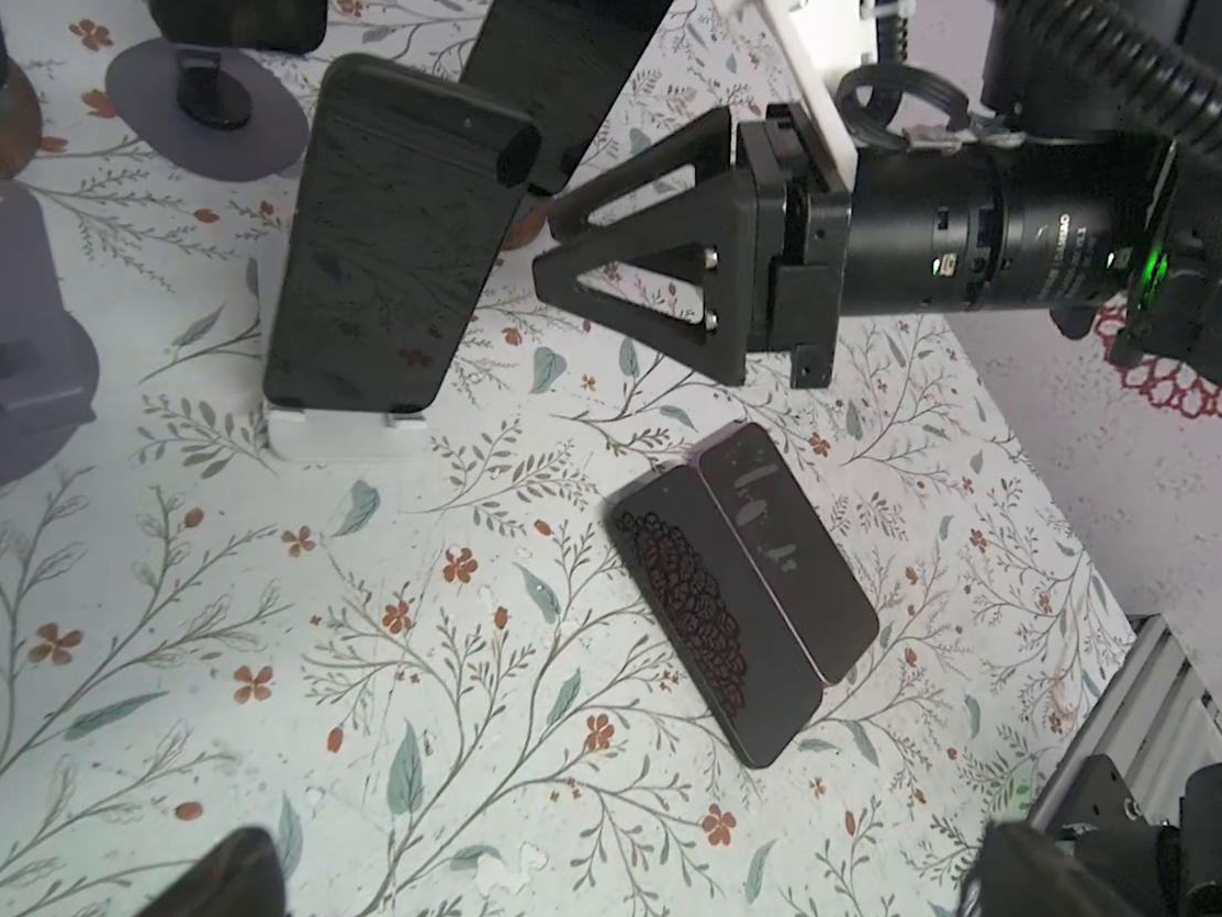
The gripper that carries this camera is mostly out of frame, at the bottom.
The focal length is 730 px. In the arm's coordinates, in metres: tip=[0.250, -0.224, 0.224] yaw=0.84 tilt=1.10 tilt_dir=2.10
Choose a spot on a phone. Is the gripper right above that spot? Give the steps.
Phone: pixel (392, 239)
Going straight down, the gripper lands at: (308, 910)
Error right in the picture ≈ -0.031 m (measured parallel to the ground, though from here the point appears right of the landing spot)
Error up in the picture ≈ 0.191 m
Picture right, in the arm's axes = (cos(yaw), sin(yaw)) = (cos(0.84), sin(0.84)) = (0.667, 0.745)
Picture up, in the arm's axes = (-sin(yaw), cos(yaw)) = (-0.745, 0.667)
Move = error right · picture right + error up · picture up = -0.031 · (0.667, 0.745) + 0.191 · (-0.745, 0.667) = (-0.163, 0.104) m
Target = tip + move = (0.250, -0.224) + (-0.163, 0.104) = (0.087, -0.120) m
Distance to move = √((-0.163)² + 0.104²) = 0.193 m
Lined up (within 0.02 m)? 0.193 ≥ 0.02, so no
